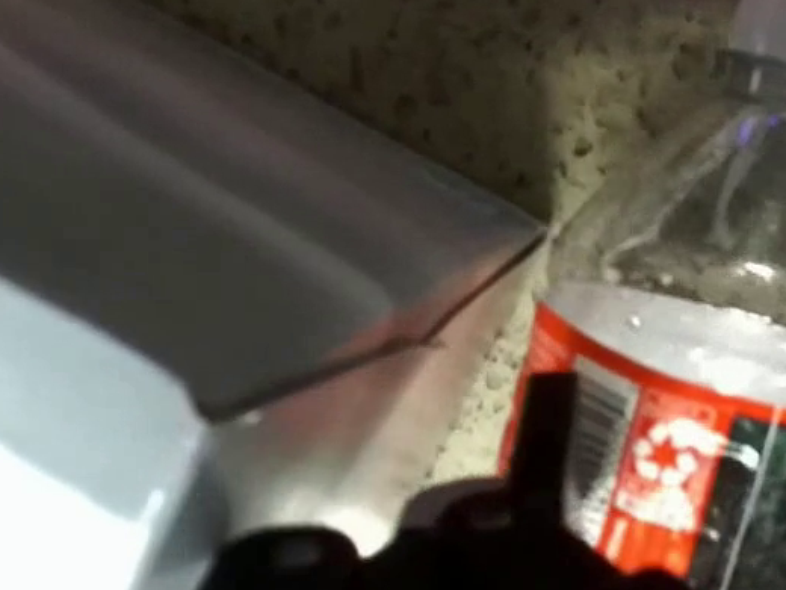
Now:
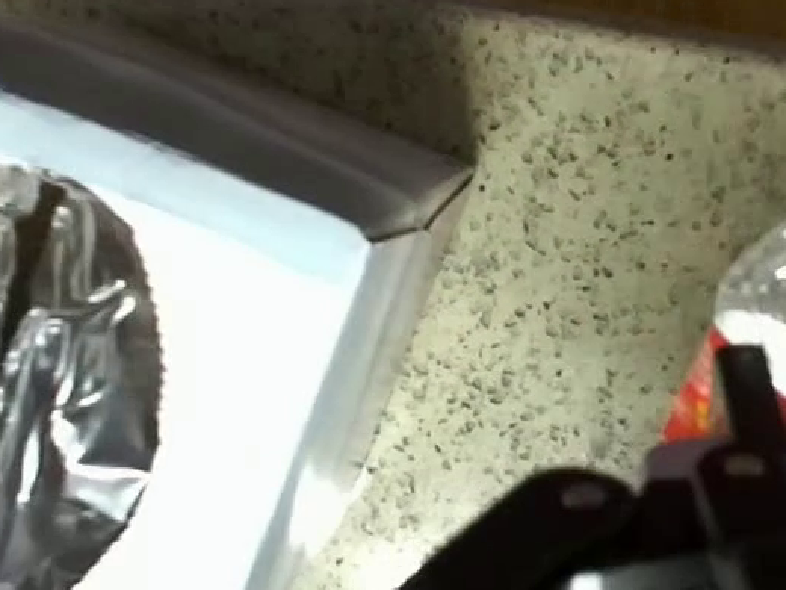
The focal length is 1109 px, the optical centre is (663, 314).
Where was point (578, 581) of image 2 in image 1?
moved
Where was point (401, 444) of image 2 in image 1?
out of view
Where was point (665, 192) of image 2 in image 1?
out of view
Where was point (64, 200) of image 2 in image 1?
out of view
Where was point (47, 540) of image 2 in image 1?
out of view
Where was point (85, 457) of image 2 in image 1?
out of view
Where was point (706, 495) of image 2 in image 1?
on the gripper
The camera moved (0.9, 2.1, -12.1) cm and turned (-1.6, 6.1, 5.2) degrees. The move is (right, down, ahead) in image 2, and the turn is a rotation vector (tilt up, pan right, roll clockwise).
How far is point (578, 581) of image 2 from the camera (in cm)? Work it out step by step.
Same point in image 1: it moved, so can't triangulate
Depth ≈ 11.2 cm
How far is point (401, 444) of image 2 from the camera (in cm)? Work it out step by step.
Same point in image 1: out of view, so can't triangulate
Depth ≈ 35.5 cm
